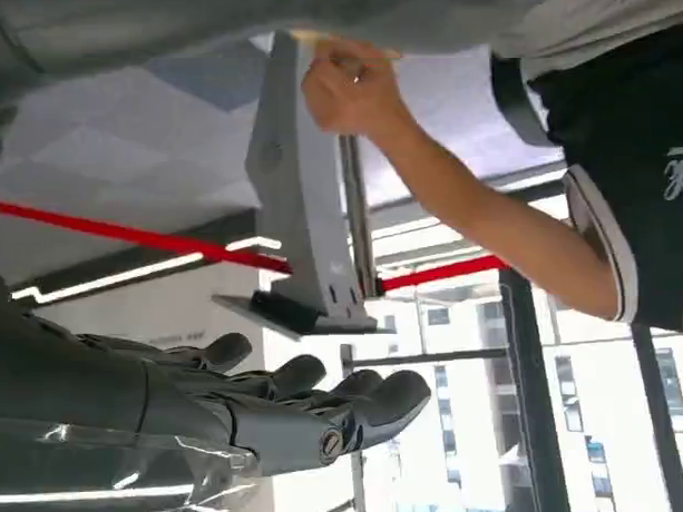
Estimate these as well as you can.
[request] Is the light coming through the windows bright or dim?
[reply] Very bright, overexposed
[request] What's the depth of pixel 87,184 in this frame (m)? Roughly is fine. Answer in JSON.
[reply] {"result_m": 2.7}
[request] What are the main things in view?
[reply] Robot hand, person's arm, red barrier belt, grey panel-like object, windows, buildings outside
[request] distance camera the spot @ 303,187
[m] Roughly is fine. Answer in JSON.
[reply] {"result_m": 1.3}
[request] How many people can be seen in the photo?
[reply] Part of one person is visible.
